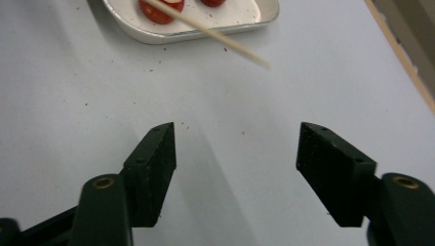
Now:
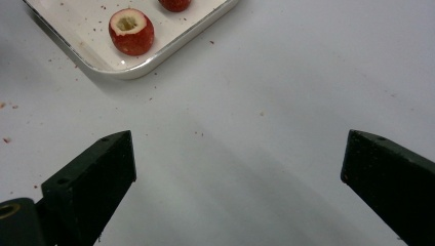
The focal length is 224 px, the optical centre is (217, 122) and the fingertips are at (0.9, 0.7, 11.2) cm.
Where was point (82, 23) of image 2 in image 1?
out of view
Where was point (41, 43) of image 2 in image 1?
out of view
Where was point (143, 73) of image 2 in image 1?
[153, 42]
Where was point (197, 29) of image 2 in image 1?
[220, 32]
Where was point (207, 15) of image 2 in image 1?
[232, 26]
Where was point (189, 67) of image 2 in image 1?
[197, 60]
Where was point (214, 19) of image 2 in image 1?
[236, 32]
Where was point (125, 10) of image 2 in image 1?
out of view
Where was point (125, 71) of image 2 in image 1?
[138, 30]
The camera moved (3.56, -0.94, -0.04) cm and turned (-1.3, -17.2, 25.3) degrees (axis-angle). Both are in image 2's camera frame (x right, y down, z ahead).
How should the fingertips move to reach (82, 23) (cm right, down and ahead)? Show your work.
In image 1: out of view, so can't triangulate
Depth by eye ≈ 17.9 cm
Right of the camera ≈ -10.9 cm
Down from the camera ≈ -8.1 cm
From the fingertips = (right, down, depth) - fingertips = (-10.9, -8.1, 17.9) - (0.9, 0.7, 11.2) = (-11.8, -8.8, 6.7) cm
Between the fingers? no
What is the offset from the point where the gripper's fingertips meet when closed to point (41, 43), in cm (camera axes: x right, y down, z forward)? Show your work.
In image 1: out of view, so can't triangulate
Depth by eye ≈ 17.5 cm
Right of the camera ≈ -13.9 cm
Down from the camera ≈ -6.3 cm
From the fingertips = (right, down, depth) - fingertips = (-13.9, -6.3, 17.5) - (0.9, 0.7, 11.2) = (-14.8, -7.0, 6.3) cm
Between the fingers? no
